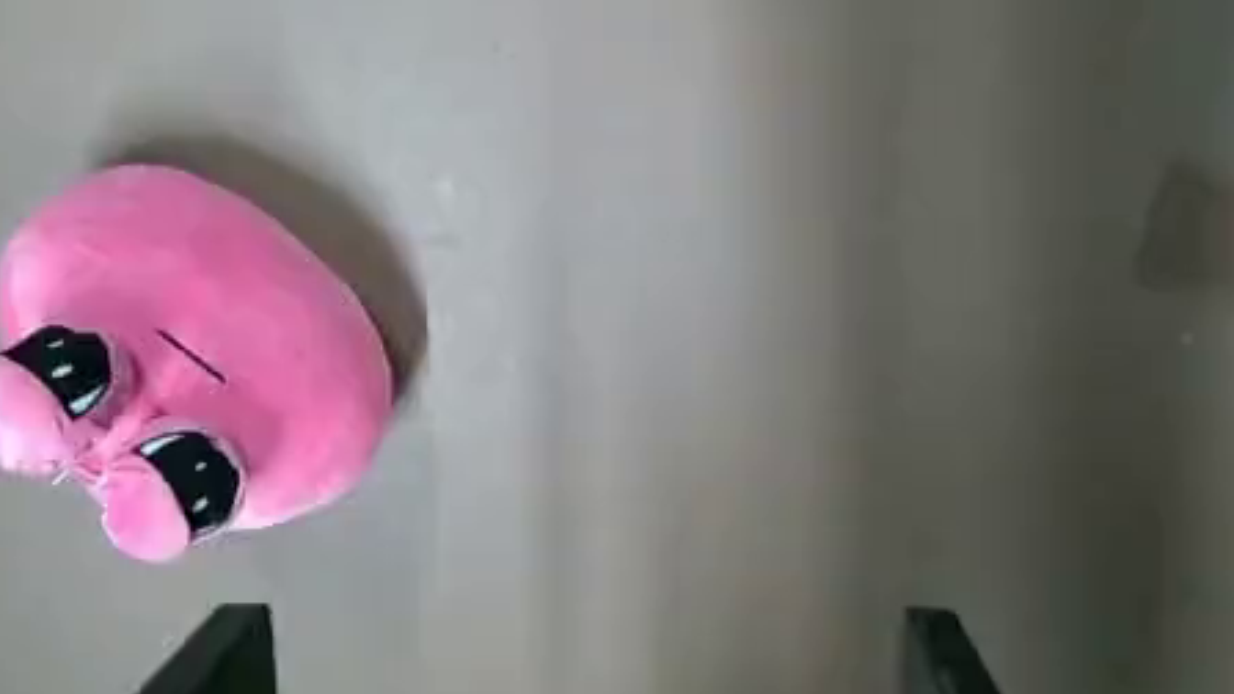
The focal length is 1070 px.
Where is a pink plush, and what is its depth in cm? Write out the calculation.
Position in the image: (191, 370)
Endpoints: (6, 251), (347, 489)
Span in pixels = √((347 - 6)² + (489 - 251)²) = 416 px
Physical span ≈ 19.2 cm
Depth = focal length · physical span / span in pixels = 1070 · 19.2 / 416 = 49.4 cm
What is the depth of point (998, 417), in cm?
61.6
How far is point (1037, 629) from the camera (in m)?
0.66
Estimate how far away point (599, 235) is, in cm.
58.2
